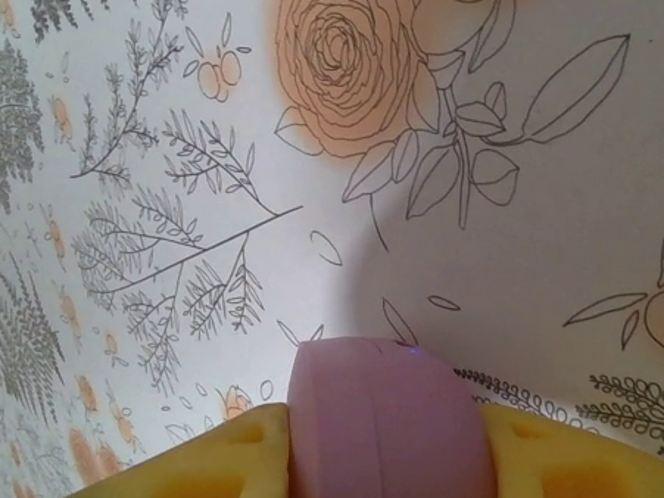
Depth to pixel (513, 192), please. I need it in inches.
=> about 3.6 inches
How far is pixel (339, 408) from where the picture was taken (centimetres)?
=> about 8.0 centimetres
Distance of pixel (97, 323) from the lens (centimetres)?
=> about 25.3 centimetres
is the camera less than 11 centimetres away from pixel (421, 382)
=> yes
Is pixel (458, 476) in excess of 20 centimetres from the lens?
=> no
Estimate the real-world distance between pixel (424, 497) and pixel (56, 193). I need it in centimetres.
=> about 22.4 centimetres
